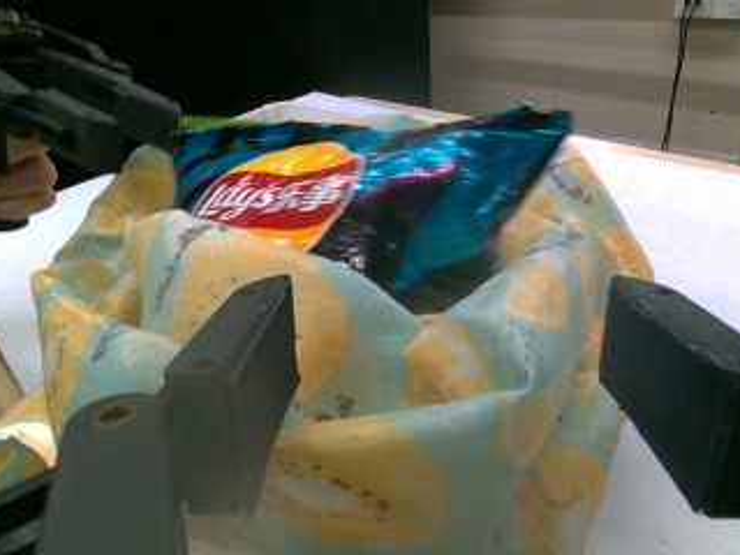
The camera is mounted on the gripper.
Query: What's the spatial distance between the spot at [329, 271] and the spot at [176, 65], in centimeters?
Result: Approx. 110.0 centimeters.
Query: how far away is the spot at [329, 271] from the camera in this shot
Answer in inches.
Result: Approx. 4.4 inches.
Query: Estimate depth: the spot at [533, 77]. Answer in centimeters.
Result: Approx. 157.6 centimeters.
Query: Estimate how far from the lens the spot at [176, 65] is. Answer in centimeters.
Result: Approx. 104.9 centimeters.
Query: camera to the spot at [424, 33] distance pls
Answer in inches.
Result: Approx. 56.5 inches.
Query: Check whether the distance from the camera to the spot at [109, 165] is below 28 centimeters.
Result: Yes.
